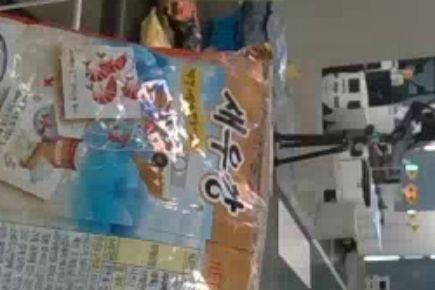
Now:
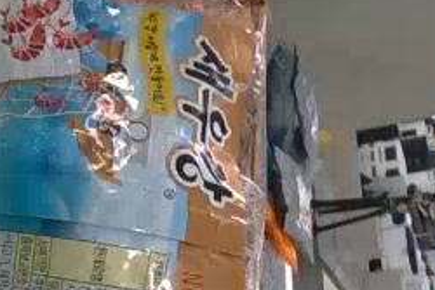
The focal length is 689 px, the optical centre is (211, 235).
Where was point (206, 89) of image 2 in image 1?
[227, 129]
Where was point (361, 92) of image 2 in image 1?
[330, 31]
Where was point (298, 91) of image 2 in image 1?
[271, 31]
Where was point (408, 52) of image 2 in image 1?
out of view
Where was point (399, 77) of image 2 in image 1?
[368, 20]
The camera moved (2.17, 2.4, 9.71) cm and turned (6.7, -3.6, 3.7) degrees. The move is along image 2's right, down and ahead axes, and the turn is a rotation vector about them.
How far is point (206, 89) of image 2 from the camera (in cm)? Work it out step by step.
In image 1: (227, 129)
Lens distortion: small
With the camera's turn undone = (227, 129) rotated by (-6.7, 3.6, -3.7) degrees = (266, 208)
Disparity in y = 208 - 89 = 119 px
Pixels from centre = 208 - 235 = -27 px
Depth = (focal length × move down - pixels from centre × move ahead) / disparity = (689 × 2.4 - (-27) × 9.71) / 119 = (1653.6 - (-262.17)) / 119 = 1915.77 / 119 = 16.1 cm
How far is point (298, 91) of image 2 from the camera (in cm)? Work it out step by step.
In image 1: (271, 31)
Lens distortion: small
With the camera's turn undone = (271, 31) rotated by (-6.7, 3.6, -3.7) degrees = (302, 110)
Disparity in y = 110 - 91 = 19 px
Pixels from centre = 110 - 235 = -125 px
Depth = (focal length × move down - pixels from centre × move ahead) / disparity = (689 × 2.4 - (-125) × 9.71) / 19 = (1653.6 - (-1213.75)) / 19 = 2867.35 / 19 = 150.9 cm
